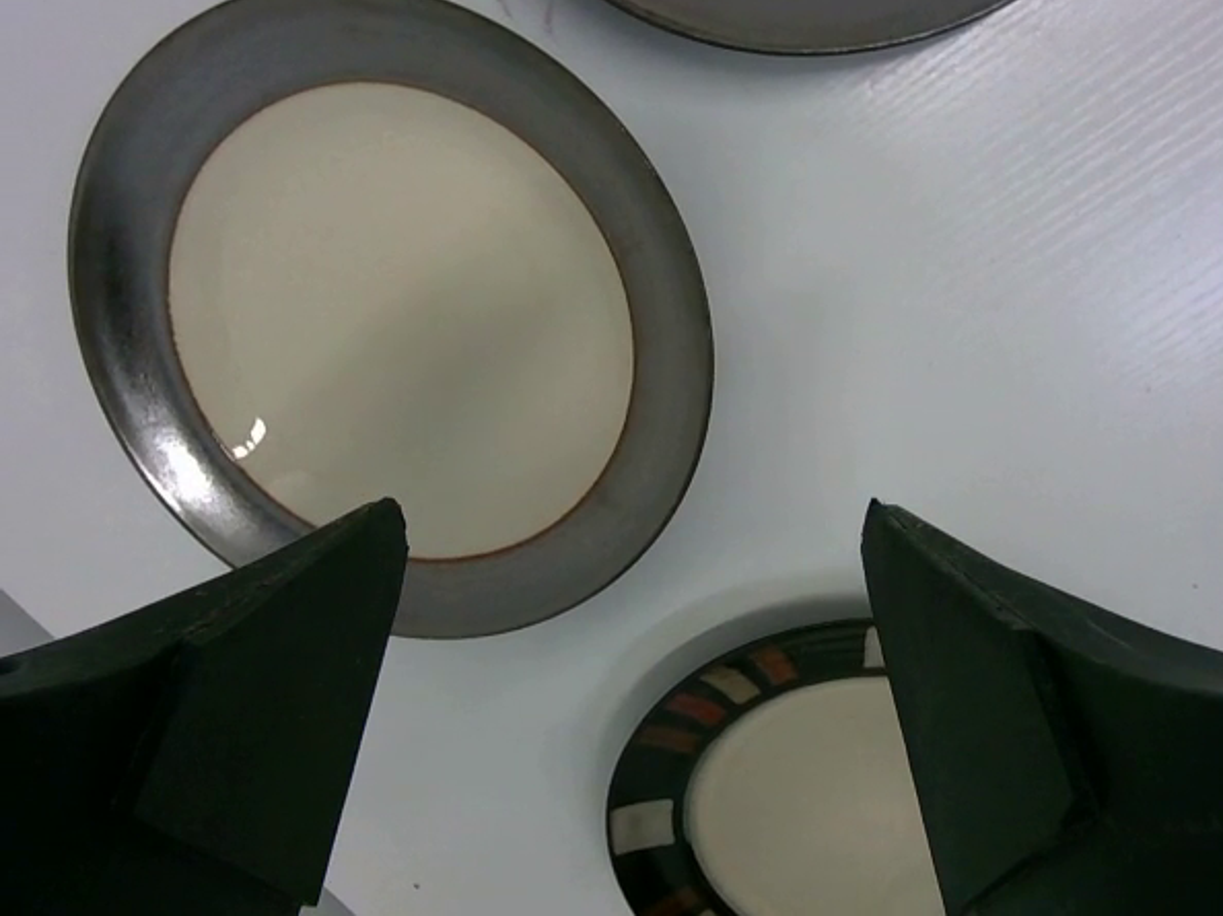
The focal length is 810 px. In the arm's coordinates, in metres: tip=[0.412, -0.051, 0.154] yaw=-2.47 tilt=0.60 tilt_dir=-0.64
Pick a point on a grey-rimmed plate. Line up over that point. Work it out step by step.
Grey-rimmed plate: pixel (268, 46)
Going straight down, the gripper lands at: (705, 376)
Error right in the image ≈ -0.131 m
Error up in the image ≈ 0.100 m
Image right, in the arm's axes = (cos(yaw), sin(yaw)) = (cos(-2.47), sin(-2.47)) = (-0.783, -0.622)
Image up, in the arm's axes = (-sin(yaw), cos(yaw)) = (0.622, -0.783)
Move = error right × image right + error up × image up = -0.131 × (-0.783, -0.622) + 0.100 × (0.622, -0.783) = (0.165, 0.003) m
New position = tip + move = (0.412, -0.051) + (0.165, 0.003) = (0.577, -0.048) m
Distance to move = √(0.165² + 0.003²) = 0.165 m
Lined up before moving (within 0.02 m)? 0.165 ≥ 0.02, so no
